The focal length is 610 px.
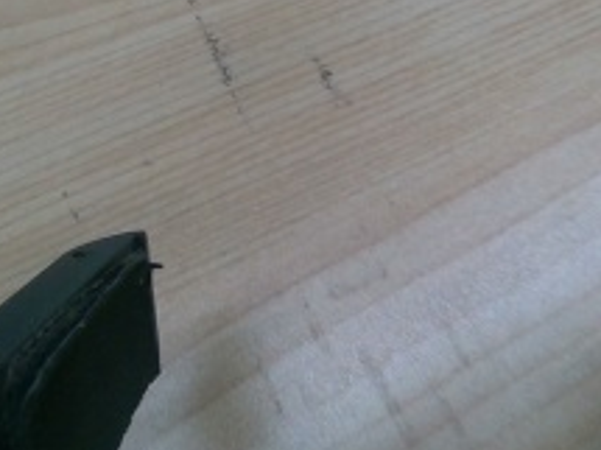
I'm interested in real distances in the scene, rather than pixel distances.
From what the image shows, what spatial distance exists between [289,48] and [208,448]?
0.297ft

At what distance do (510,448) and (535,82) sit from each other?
0.079 meters

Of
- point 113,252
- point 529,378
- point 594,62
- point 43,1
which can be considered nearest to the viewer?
point 113,252

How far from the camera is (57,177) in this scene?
14.0 centimetres

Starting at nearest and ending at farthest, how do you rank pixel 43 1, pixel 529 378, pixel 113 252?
pixel 113 252, pixel 529 378, pixel 43 1

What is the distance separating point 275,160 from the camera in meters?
0.134

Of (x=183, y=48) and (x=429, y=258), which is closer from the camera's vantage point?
(x=429, y=258)

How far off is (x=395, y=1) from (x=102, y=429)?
0.116 metres

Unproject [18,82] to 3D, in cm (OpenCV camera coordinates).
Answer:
(-6.8, -3.5, 15.2)

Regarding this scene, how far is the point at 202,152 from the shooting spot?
0.138m

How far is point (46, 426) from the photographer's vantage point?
0.220ft

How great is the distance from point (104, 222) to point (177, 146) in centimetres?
2.3

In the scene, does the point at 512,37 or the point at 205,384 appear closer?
the point at 205,384

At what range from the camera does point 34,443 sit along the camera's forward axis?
65 mm

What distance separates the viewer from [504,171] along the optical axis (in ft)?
0.413

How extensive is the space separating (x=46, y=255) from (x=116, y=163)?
0.081ft

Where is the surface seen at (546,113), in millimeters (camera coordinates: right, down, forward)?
(54, -25, 130)

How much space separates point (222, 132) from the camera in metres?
0.139

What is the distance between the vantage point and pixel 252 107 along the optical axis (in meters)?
0.141

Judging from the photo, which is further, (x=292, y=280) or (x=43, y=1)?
(x=43, y=1)

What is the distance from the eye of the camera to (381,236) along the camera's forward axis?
124 mm

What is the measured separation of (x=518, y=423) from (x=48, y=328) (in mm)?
81

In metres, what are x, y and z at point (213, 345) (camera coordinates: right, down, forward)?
(-0.017, 0.023, 0.120)
